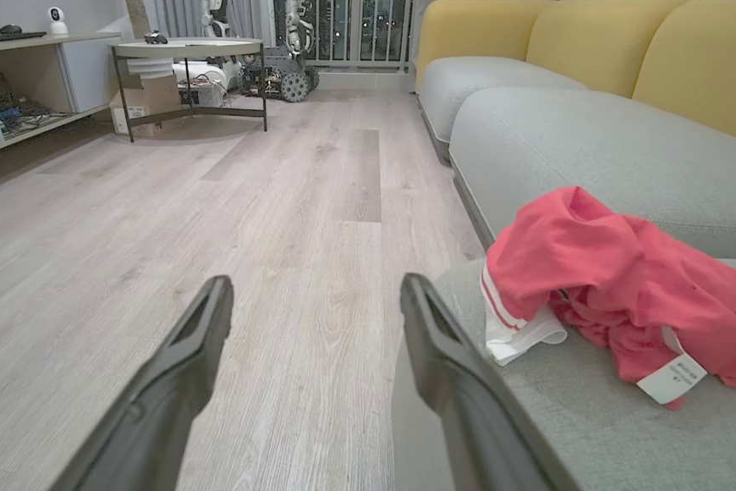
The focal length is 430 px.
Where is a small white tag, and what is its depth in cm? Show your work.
Position in the image: (680, 373)
Edges: (640, 388), (684, 351)
Span in the image = √((684 − 640)² + (388 − 351)²) = 57 px
Actual span ≈ 3.9 cm
Depth = focal length × actual span ÷ span in the image = 430 × 3.9 ÷ 57 = 29.4 cm
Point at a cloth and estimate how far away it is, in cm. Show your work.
Position in the image: (582, 259)
Edges: (612, 352), (674, 240)
Span in the image = √((674 − 612)² + (352 − 240)²) = 128 px
Actual span ≈ 9.8 cm
Depth = focal length × actual span ÷ span in the image = 430 × 9.8 ÷ 128 = 32.9 cm
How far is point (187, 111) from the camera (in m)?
2.49
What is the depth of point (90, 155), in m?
2.09
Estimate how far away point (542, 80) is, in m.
1.70
